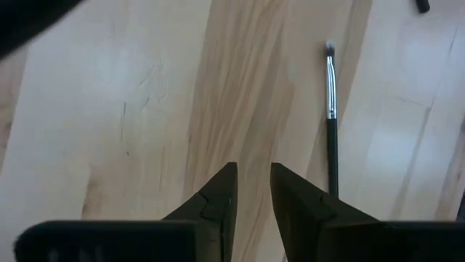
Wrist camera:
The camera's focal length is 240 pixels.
Operator: Alignment to the dark-handled brush located at x=331, y=97, two components please: lateral and vertical. Report lengths in cm. No need to be exact.
Robot: 6 to the right / 2 up
